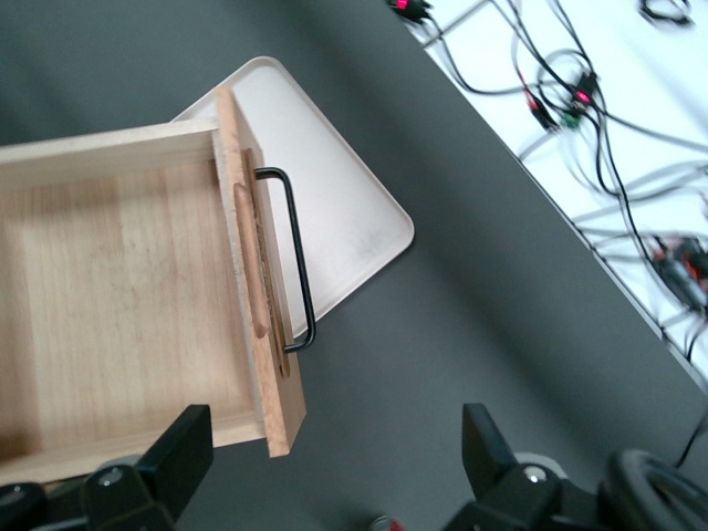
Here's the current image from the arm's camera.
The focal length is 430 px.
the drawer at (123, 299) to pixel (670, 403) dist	0.731 metres
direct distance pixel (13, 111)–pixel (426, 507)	0.872 metres
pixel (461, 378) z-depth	0.624 metres
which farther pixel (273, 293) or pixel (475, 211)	pixel (475, 211)
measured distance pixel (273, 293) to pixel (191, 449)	0.217 metres
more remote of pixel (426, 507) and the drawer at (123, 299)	pixel (426, 507)
